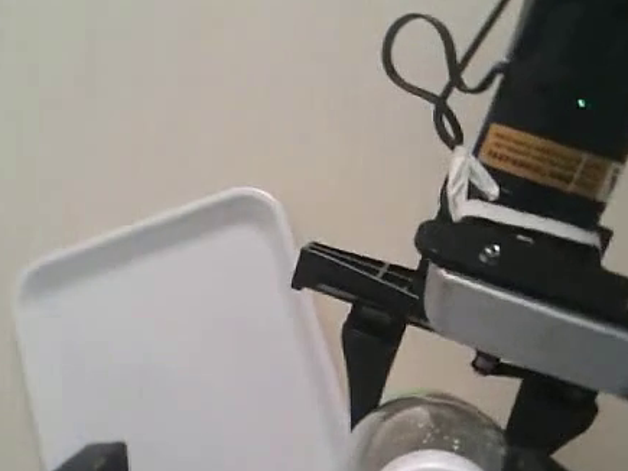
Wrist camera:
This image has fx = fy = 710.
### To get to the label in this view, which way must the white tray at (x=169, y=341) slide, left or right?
right

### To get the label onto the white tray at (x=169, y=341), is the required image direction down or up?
down

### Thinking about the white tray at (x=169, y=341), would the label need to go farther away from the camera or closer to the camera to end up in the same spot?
farther

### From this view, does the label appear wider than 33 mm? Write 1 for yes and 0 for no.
0

